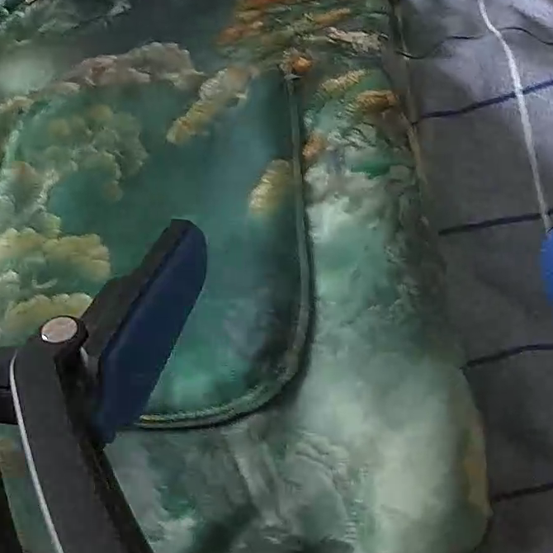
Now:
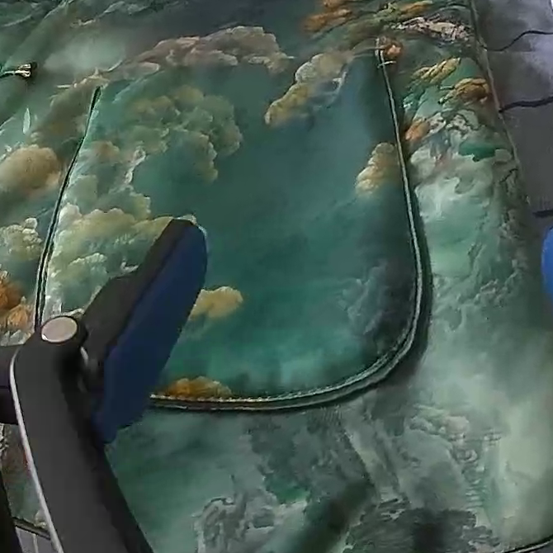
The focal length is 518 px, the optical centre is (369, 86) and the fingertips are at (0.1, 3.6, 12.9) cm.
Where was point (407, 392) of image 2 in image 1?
[289, 417]
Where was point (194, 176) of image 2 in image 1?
[100, 195]
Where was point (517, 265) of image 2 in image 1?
[405, 290]
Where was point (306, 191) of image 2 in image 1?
[203, 209]
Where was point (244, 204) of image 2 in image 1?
[145, 222]
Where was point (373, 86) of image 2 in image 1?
[275, 101]
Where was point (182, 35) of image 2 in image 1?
[103, 54]
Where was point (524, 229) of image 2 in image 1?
[414, 252]
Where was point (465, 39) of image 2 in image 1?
[376, 48]
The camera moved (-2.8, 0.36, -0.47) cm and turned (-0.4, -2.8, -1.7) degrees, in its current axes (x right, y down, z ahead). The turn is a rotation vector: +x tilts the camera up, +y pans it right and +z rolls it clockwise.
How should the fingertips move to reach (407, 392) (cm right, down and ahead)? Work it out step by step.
Match in image 1: (289, 417)
Lens distortion: too large to triangulate
Estimated depth ≈ 11.5 cm
Right of the camera ≈ 0.9 cm
Down from the camera ≈ 7.8 cm
Offset = (right, down, depth) - fingertips = (0.9, 7.8, 11.5) - (0.1, 3.6, 12.9) = (0.8, 4.2, -1.4) cm
Between the fingers? no
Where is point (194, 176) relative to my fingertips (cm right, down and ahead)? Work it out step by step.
Match in image 1: (100, 195)
Lens distortion: too large to triangulate
Estimated depth ≈ 17.7 cm
Right of the camera ≈ -6.3 cm
Down from the camera ≈ 3.2 cm
Offset = (right, down, depth) - fingertips = (-6.3, 3.2, 17.7) - (0.1, 3.6, 12.9) = (-6.4, -0.4, 4.8) cm
Between the fingers? no
